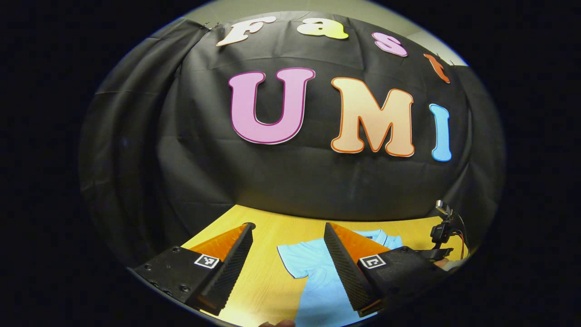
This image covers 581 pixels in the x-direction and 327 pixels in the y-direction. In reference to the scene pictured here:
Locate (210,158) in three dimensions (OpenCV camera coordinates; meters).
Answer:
(-0.323, -0.034, 0.525)

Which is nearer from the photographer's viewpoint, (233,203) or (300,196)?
(300,196)

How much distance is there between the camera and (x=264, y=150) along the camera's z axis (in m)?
0.48

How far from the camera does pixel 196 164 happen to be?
1.747 ft

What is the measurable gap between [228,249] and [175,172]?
656 mm

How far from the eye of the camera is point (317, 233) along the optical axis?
1.458ft

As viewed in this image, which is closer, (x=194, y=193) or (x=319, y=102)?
(x=319, y=102)

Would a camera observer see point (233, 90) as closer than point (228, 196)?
Yes

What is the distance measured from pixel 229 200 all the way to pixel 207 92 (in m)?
0.54

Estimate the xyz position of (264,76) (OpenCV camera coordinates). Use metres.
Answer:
(-0.092, -0.356, 0.415)

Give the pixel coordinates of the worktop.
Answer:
[268,277]

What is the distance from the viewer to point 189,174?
53.3cm

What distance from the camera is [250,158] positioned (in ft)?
1.64

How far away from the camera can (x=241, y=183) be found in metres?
0.54

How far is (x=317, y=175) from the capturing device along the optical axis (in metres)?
0.48

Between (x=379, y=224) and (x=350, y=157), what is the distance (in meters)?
0.35

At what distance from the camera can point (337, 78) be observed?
0.39m

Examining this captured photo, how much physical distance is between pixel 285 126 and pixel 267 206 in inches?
14.34

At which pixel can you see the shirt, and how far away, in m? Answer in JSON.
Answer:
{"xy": [313, 272], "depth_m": 0.265}
